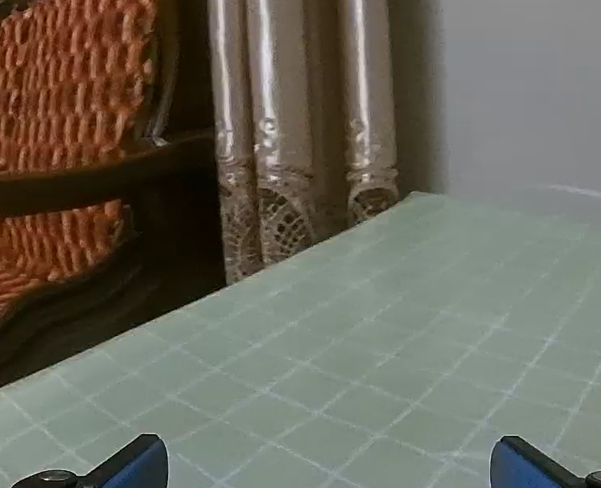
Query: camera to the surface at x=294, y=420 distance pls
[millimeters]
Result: 298 millimeters.
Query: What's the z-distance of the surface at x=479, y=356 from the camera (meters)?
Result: 0.344 meters.
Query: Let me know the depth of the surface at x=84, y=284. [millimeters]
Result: 758 millimeters.
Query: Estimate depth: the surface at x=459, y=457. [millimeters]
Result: 260 millimeters.
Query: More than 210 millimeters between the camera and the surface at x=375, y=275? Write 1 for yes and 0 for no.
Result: 1
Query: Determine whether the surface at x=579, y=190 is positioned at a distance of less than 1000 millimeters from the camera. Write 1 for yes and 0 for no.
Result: 1
